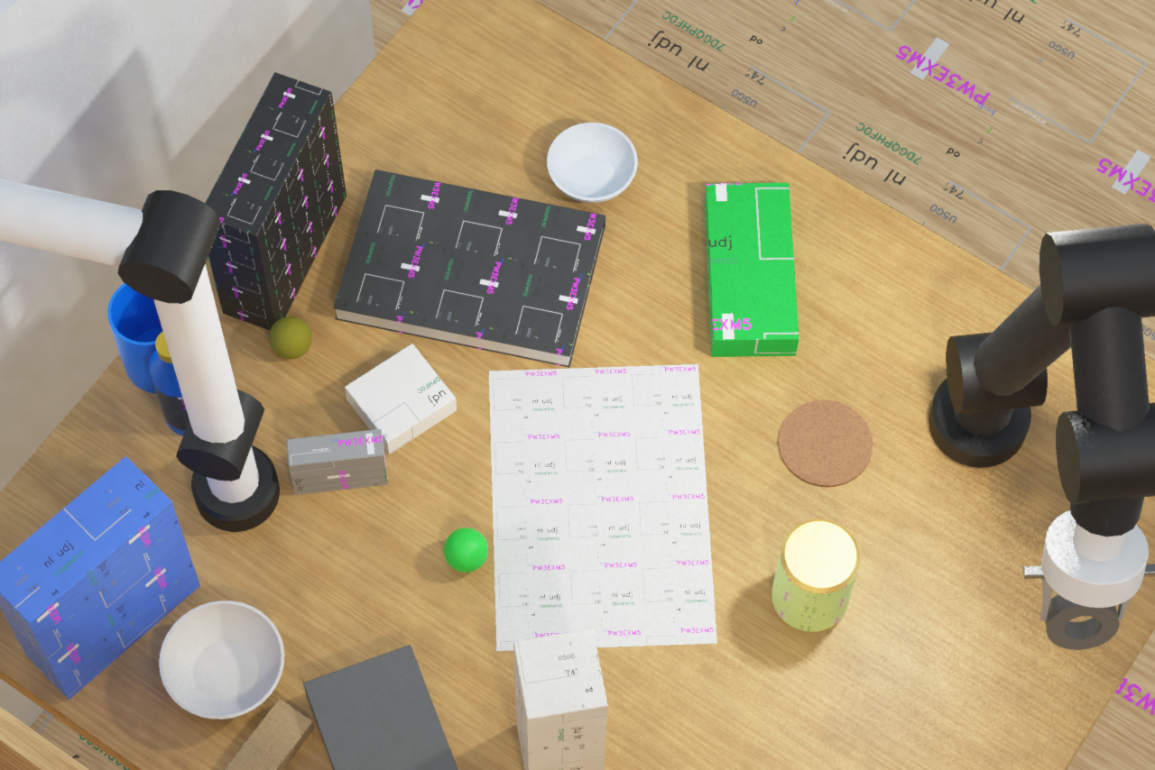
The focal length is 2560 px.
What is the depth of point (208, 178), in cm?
290.3
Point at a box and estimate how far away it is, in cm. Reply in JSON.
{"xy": [751, 270], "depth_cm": 257.3}
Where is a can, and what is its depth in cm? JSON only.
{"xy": [815, 575], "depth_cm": 235.3}
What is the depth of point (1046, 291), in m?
2.044
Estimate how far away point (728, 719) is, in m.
2.407
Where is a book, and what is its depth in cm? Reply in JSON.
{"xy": [470, 268], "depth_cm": 258.7}
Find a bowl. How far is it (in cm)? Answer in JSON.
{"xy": [221, 660], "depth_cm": 242.4}
